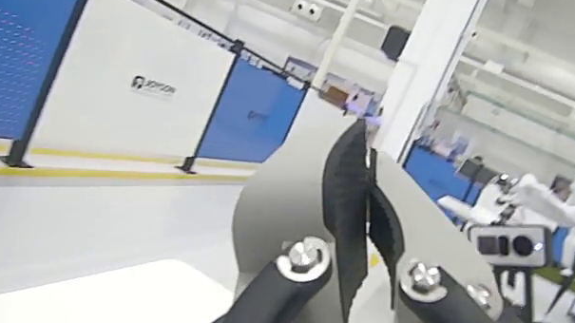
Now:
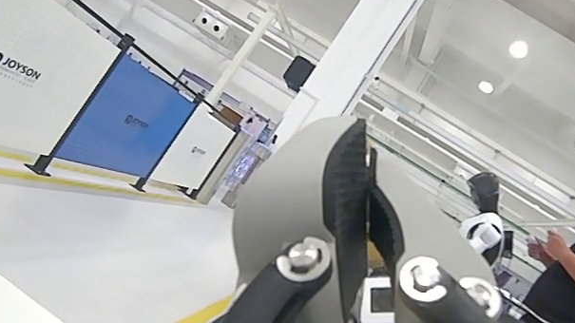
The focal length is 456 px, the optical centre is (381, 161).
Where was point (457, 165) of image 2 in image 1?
[573, 111]
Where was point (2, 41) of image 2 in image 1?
[141, 66]
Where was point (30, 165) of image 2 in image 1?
[180, 167]
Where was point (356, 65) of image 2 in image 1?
[451, 24]
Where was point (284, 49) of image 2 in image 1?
[378, 21]
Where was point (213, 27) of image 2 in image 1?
[309, 10]
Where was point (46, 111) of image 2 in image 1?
[183, 119]
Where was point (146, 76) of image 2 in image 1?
[258, 73]
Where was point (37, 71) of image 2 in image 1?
[172, 86]
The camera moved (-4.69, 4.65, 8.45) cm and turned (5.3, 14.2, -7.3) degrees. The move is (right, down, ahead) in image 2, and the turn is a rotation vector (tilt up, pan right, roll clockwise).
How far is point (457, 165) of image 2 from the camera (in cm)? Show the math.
Same point in image 1: (573, 111)
Lens distortion: small
Without the rotation = (573, 111) rotated by (-5.3, -14.2, 7.3) degrees = (452, 172)
Disparity in y = 172 - 165 = 7 px, too small to triangulate
Depth by eye ~ 604.6 cm
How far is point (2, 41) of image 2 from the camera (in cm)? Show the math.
Same point in image 1: (141, 66)
Lens distortion: too large to triangulate
Depth by eye ~ 236.3 cm
